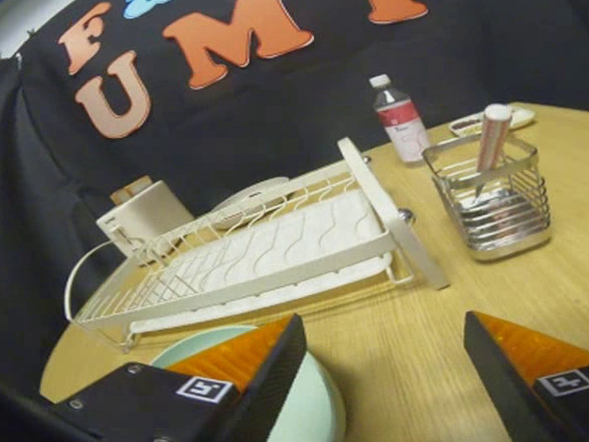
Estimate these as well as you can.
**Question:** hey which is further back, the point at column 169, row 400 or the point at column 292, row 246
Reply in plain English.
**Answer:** It's the point at column 292, row 246.

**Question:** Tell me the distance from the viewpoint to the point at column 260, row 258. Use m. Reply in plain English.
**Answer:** Somewhere near 0.418 meters.

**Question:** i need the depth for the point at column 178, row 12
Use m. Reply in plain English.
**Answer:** Looks like 0.668 meters.

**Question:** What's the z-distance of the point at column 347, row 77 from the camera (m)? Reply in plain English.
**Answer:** Depth: 0.706 meters.

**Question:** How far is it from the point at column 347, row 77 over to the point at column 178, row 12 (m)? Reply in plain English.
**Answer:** Around 0.514 meters.

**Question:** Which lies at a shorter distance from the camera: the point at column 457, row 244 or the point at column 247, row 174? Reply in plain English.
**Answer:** The point at column 457, row 244 sits closer.

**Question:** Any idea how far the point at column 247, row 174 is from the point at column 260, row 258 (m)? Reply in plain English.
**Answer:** My estimate is 0.503 meters.

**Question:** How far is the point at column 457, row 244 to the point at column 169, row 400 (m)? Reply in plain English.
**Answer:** Around 0.271 meters, point to point.

